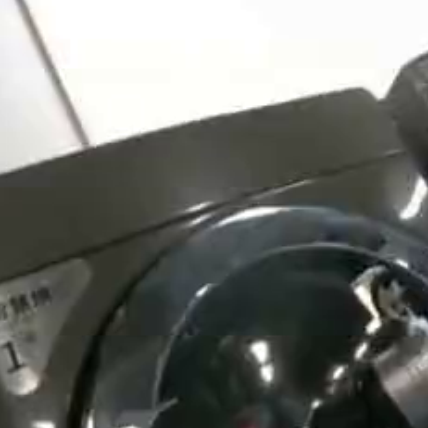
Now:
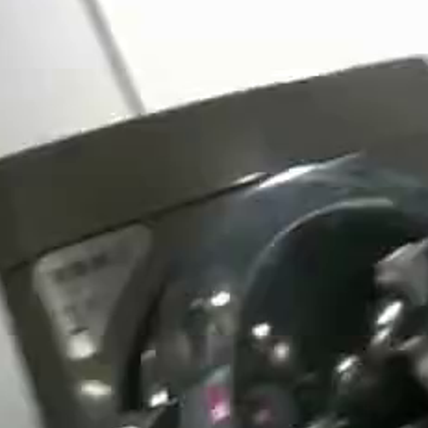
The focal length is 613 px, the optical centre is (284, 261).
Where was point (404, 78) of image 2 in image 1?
[348, 108]
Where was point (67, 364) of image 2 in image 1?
[8, 400]
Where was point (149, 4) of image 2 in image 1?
[96, 37]
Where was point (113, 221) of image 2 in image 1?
[55, 254]
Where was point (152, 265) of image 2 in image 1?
[96, 298]
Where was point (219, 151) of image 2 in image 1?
[163, 182]
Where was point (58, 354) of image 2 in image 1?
out of view
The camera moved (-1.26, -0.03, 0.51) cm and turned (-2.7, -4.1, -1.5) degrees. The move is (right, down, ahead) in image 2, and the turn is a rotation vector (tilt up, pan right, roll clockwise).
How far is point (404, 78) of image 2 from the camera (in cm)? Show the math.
In image 1: (348, 108)
Lens distortion: small
With the camera's turn undone = (348, 108) rotated by (2.7, 4.1, 1.5) degrees = (398, 78)
Disparity in x = 398 − 404 = -6 px, too small to triangulate
Estimated depth ≈ 91.3 cm
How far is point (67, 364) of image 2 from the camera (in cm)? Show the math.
In image 1: (8, 400)
Lens distortion: small
With the camera's turn undone = (8, 400) rotated by (2.7, 4.1, 1.5) degrees = (58, 360)
Disparity in x = 58 − 67 = -9 px, too small to triangulate
Estimated depth ≈ 60.9 cm
